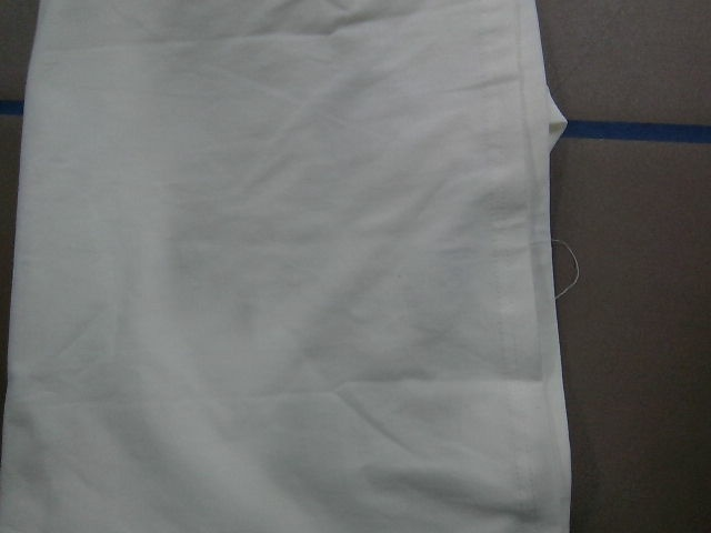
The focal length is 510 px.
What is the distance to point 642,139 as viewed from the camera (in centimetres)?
28.0

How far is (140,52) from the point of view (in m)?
0.32

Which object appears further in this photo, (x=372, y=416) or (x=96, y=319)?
(x=96, y=319)

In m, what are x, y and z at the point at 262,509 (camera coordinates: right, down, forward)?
(-0.052, 0.134, 0.281)

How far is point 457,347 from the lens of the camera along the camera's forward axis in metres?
0.27

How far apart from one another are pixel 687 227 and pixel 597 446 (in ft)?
0.41

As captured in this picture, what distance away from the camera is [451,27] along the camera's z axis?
298 mm

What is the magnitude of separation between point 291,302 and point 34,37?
0.25m

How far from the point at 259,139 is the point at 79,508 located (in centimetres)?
23.2

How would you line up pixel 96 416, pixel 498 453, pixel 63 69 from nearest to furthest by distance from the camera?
pixel 498 453, pixel 96 416, pixel 63 69

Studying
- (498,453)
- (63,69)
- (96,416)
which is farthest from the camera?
(63,69)

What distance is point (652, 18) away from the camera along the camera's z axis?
0.29 metres

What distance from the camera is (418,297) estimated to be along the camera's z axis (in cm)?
27.6

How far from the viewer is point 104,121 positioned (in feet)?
1.04

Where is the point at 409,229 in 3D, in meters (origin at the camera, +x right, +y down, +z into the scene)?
(0.029, -0.019, 0.281)

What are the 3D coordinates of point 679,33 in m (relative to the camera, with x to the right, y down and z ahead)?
(0.179, -0.128, 0.283)

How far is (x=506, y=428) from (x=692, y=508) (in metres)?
0.10

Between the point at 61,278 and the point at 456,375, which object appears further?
the point at 61,278

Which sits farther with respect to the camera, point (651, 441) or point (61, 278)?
point (61, 278)

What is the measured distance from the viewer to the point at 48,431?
0.30 metres

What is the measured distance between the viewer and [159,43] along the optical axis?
31.8cm

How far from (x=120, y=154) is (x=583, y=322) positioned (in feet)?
0.94

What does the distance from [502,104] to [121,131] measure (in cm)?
22.8
